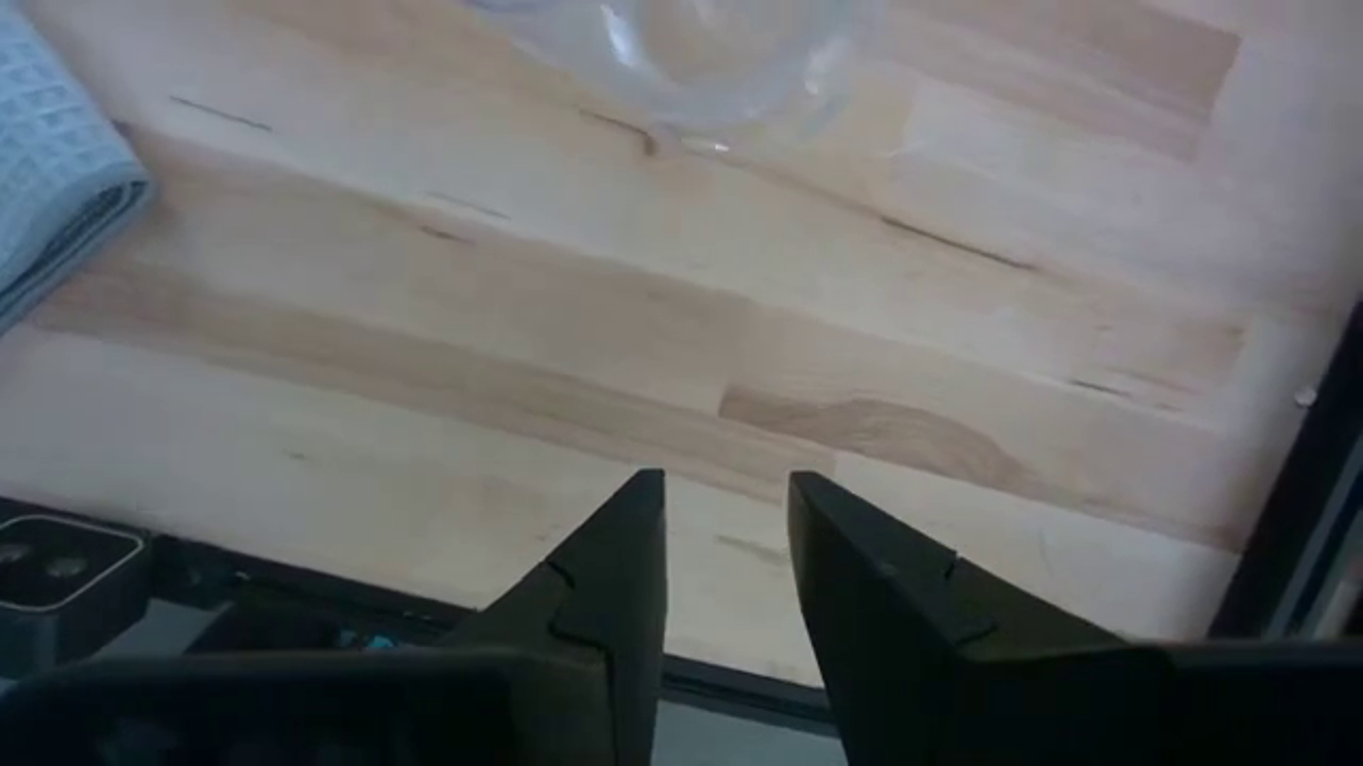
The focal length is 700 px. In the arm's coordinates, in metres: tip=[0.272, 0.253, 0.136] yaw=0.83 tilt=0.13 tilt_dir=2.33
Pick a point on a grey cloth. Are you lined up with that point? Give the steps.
Grey cloth: at (73, 173)
Where the gripper would land: (704, 342)
Offset right in the image ≈ -0.191 m
Offset up in the image ≈ 0.056 m
Image right, in the arm's axes = (cos(yaw), sin(yaw)) = (cos(0.83), sin(0.83)) = (0.675, 0.738)
Image up, in the arm's axes = (-sin(yaw), cos(yaw)) = (-0.738, 0.675)
Move = offset right * image right + offset up * image up = -0.191 * (0.675, 0.738) + 0.056 * (-0.738, 0.675) = (-0.170, -0.103) m
New position = tip + move = (0.272, 0.253) + (-0.170, -0.103) = (0.102, 0.150) m
Length of the move = sqrt((-0.170)^2 + (-0.103)^2) = 0.199 m
Lined up (within 0.02 m)? 0.199 >= 0.02, so no
